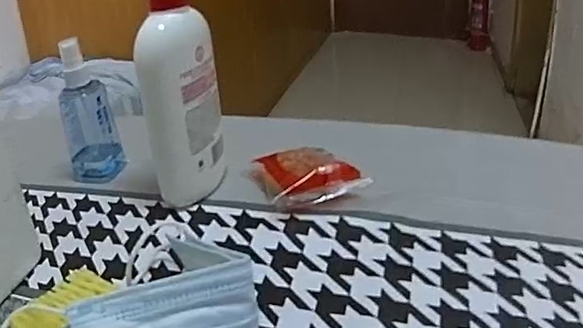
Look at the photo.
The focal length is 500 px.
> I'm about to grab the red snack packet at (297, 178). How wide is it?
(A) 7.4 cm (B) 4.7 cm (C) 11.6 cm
(A)
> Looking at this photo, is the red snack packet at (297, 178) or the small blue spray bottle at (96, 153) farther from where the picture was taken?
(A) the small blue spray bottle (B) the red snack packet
(A)
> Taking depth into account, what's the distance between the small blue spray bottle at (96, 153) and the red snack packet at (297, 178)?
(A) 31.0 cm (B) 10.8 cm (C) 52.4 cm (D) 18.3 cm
(D)
